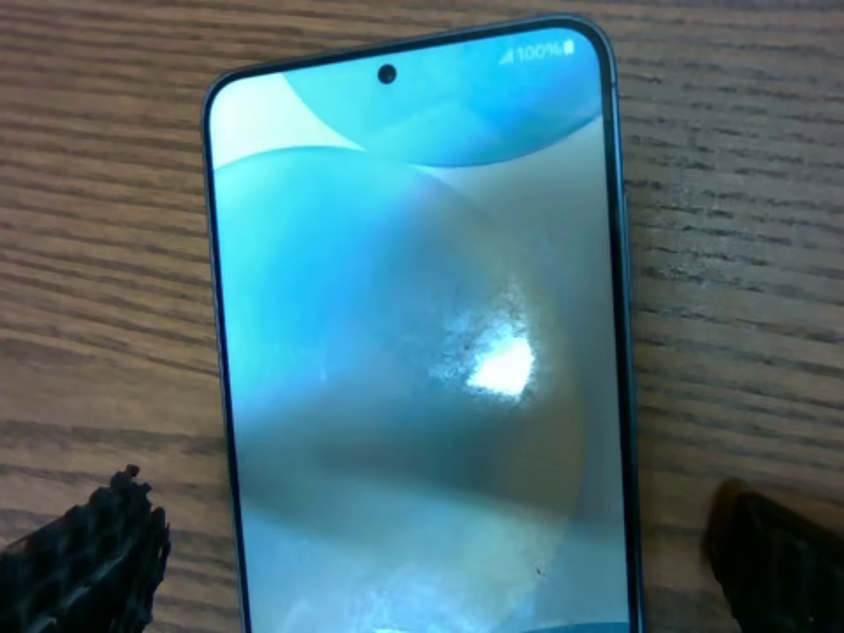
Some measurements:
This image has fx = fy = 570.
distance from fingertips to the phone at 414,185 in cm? 5.7 cm
